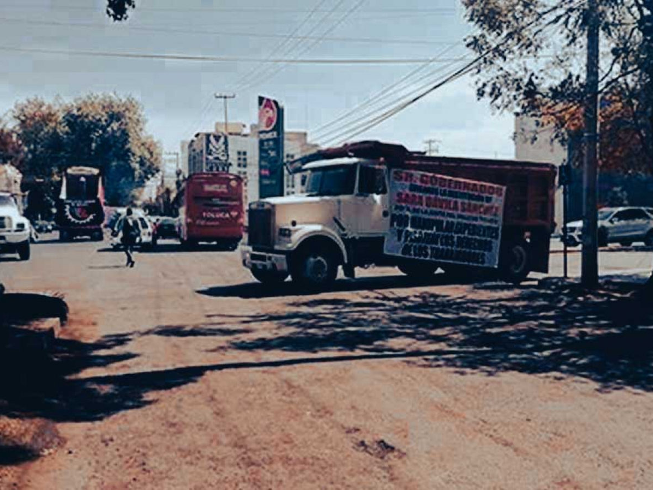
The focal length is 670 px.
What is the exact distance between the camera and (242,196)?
3128 centimetres

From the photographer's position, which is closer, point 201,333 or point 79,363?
point 79,363

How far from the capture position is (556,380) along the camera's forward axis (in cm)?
759

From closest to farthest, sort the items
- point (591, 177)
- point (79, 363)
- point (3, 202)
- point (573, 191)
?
point (79, 363), point (591, 177), point (3, 202), point (573, 191)

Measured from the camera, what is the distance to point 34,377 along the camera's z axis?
768 cm

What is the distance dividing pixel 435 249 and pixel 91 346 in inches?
389

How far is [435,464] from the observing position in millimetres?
5043

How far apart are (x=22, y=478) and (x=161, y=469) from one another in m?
0.96

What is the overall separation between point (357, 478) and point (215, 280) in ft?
44.6

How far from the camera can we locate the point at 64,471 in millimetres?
5013

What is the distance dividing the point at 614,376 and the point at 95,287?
12.6m

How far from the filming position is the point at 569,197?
52961 millimetres

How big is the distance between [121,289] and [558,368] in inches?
432

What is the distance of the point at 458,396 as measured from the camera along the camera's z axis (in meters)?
6.93

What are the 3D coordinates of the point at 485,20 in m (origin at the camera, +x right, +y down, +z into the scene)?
(3.46, -4.89, 14.62)

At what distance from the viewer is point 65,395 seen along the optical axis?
7048 millimetres

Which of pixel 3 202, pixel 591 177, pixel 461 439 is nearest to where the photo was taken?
pixel 461 439

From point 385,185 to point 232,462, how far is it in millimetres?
11958

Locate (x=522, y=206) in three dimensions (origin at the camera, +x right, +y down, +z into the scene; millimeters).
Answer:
(5356, -1046, 18420)

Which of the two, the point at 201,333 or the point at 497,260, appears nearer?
the point at 201,333

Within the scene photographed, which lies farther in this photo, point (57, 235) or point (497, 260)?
point (57, 235)

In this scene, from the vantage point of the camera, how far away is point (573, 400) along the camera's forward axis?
6769 millimetres

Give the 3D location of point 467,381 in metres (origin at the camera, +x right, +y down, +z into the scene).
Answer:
(1.58, 1.53, 7.55)
